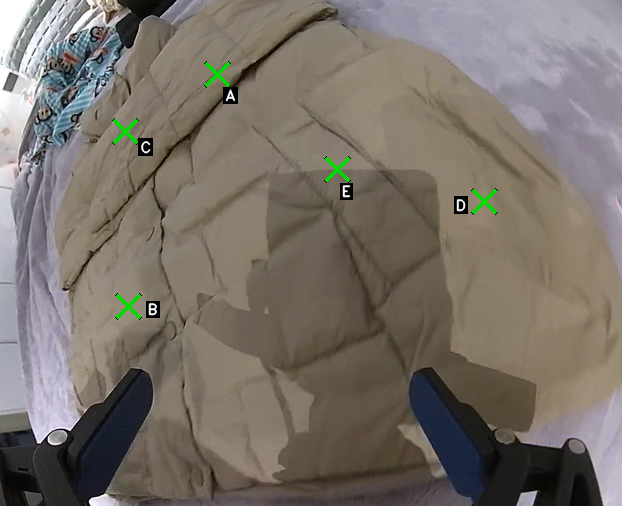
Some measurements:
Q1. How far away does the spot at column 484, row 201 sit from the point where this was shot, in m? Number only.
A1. 0.130

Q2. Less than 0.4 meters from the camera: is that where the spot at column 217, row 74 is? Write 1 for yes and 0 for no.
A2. 1

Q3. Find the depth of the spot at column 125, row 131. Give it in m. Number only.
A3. 0.290

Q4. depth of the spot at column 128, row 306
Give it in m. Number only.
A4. 0.246

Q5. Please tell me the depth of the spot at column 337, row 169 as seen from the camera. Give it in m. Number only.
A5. 0.174

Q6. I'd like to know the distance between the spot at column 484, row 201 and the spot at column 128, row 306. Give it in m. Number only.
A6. 0.290

